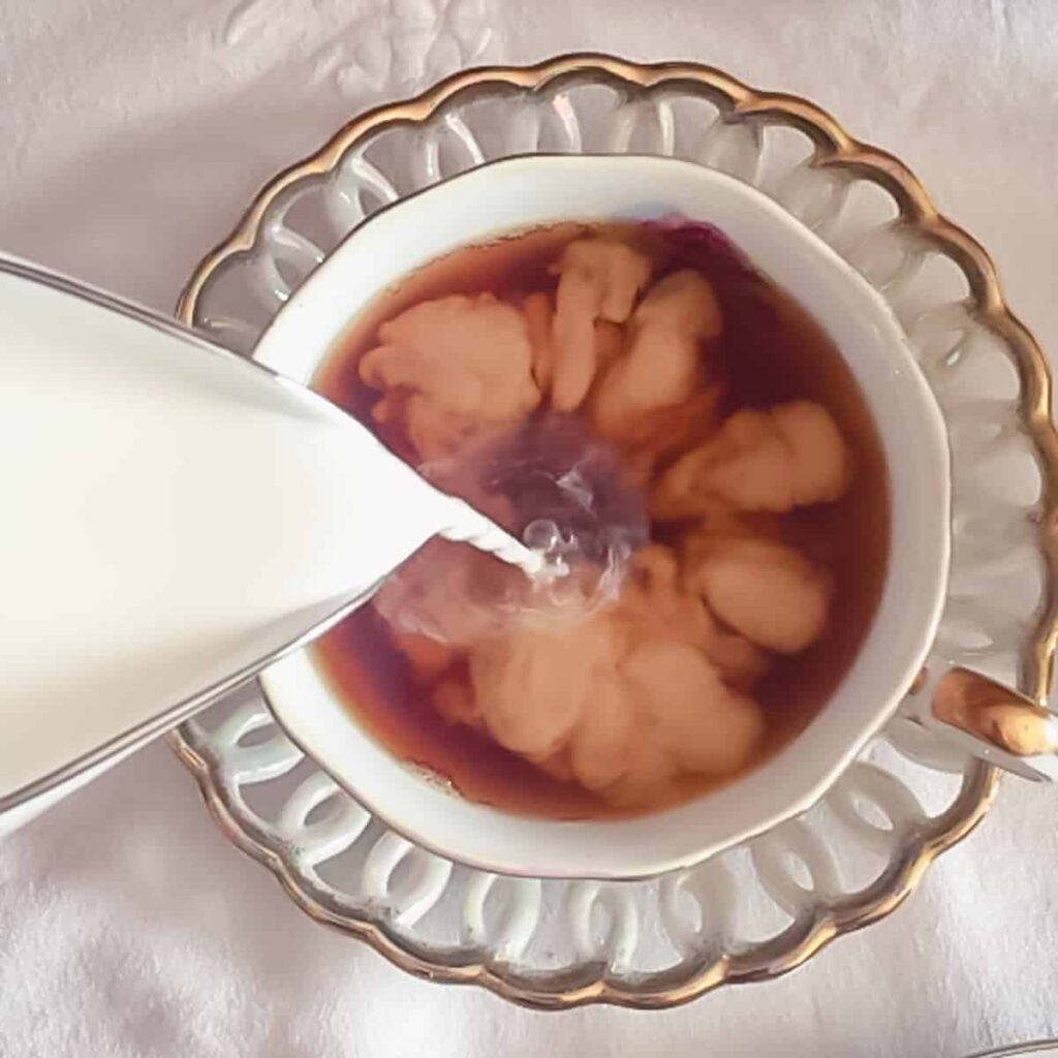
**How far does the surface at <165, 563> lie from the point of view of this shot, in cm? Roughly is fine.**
28 cm.

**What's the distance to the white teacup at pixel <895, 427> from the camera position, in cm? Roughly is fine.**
I'd say 35 cm.

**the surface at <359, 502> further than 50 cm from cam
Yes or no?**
no

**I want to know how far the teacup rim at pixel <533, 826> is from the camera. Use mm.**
Around 358 mm.

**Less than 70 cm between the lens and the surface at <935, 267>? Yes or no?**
yes

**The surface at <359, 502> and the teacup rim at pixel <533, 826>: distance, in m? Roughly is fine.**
Estimated: 0.08 m.

